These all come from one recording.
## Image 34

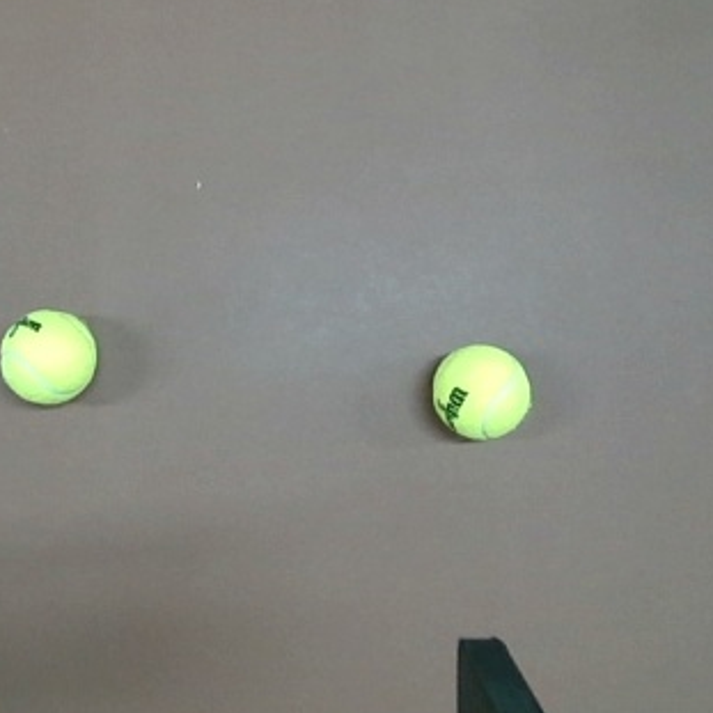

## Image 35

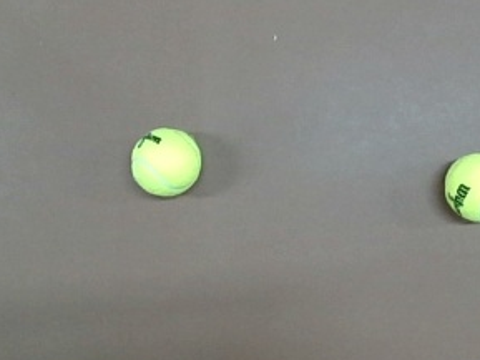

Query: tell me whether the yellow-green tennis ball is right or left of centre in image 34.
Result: left
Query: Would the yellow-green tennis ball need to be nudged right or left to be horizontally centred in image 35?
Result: right
